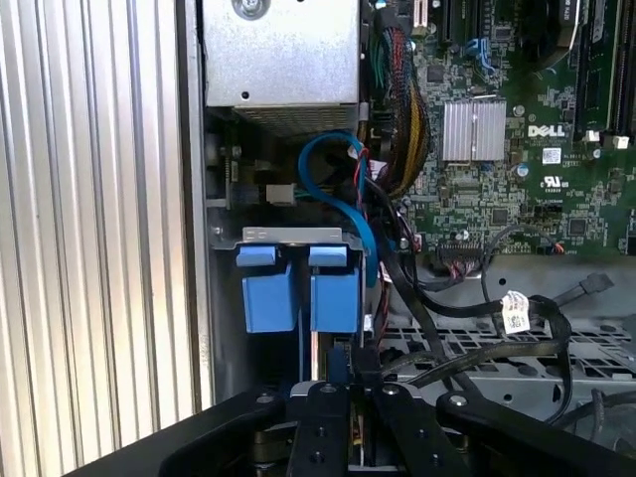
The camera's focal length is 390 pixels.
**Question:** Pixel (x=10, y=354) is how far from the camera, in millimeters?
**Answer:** 370 mm

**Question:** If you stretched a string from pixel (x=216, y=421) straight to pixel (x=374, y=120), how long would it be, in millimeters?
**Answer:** 246 mm

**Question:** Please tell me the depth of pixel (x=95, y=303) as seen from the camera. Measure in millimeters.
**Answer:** 355 mm

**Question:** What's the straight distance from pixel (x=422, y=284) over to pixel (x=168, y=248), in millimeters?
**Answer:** 218 mm

